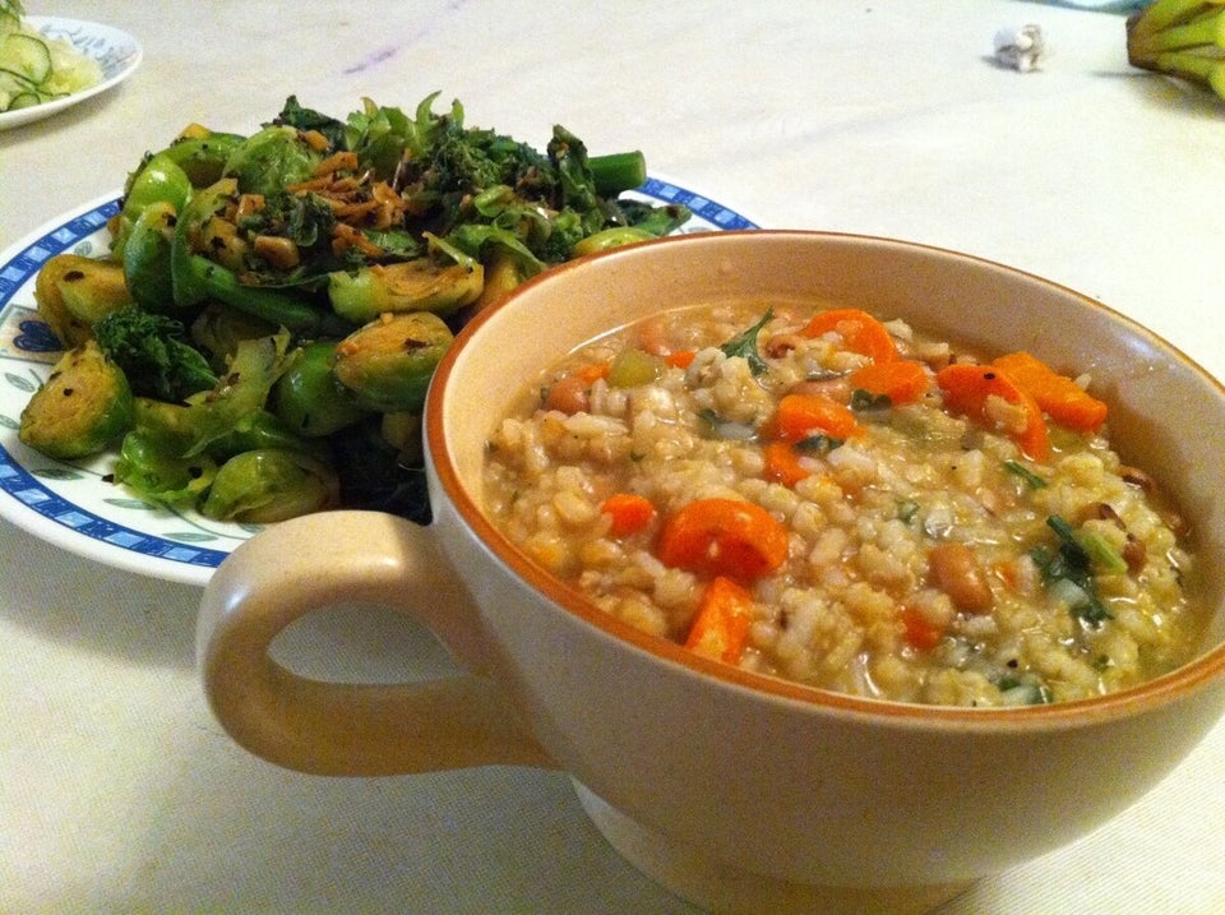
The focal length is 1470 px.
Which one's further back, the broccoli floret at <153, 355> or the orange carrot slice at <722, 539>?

I'd go with the broccoli floret.

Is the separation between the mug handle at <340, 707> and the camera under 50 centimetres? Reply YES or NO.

YES

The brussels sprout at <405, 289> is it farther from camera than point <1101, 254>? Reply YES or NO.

NO

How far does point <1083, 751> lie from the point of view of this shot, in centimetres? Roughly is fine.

Estimated at 20 centimetres.

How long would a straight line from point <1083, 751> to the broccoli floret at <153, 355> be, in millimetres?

Roughly 235 millimetres in a straight line.

